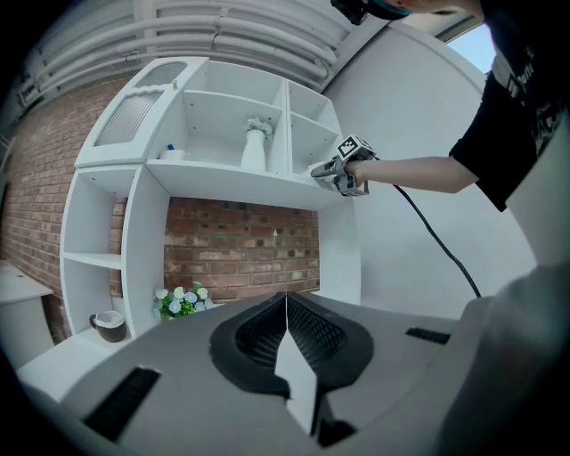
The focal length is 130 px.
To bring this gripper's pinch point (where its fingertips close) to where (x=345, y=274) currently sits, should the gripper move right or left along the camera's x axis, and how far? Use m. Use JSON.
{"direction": "right", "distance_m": 0.243}

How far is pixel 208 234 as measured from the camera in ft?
1.778

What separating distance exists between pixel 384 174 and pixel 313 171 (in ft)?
0.743

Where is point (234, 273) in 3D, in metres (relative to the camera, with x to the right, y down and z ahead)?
(-0.224, 0.207, 0.564)

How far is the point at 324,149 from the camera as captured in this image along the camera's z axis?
0.630 metres

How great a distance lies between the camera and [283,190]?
17.67 inches

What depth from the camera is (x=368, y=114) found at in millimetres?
682

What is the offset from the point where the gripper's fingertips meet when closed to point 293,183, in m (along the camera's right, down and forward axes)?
(0.018, -0.190, 0.289)

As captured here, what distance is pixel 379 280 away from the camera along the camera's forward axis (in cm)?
65.0

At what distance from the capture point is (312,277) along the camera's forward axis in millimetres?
732

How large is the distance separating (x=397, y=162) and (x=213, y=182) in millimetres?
490

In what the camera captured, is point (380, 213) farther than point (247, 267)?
Yes

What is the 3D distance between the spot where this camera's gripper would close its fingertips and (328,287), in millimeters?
579

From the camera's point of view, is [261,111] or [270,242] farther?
[270,242]

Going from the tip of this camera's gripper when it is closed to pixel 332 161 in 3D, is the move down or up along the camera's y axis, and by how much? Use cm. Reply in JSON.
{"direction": "up", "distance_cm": 24.7}

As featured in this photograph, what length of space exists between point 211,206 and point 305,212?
0.502 meters

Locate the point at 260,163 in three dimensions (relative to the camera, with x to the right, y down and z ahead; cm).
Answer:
(-8.4, -22.3, 43.5)

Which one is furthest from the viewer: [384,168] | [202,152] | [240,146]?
[240,146]

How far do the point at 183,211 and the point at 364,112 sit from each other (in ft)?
4.215

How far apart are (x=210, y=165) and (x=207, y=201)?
308 mm

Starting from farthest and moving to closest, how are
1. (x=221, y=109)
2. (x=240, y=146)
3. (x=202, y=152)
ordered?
(x=240, y=146) → (x=202, y=152) → (x=221, y=109)

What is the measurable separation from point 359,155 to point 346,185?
0.096 meters

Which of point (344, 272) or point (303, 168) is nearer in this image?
point (344, 272)

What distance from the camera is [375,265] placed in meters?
0.688

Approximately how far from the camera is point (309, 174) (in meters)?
0.449

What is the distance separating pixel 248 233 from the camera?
2.023 ft

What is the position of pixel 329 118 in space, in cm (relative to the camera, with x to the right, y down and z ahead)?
(24.1, -58.8, 58.1)
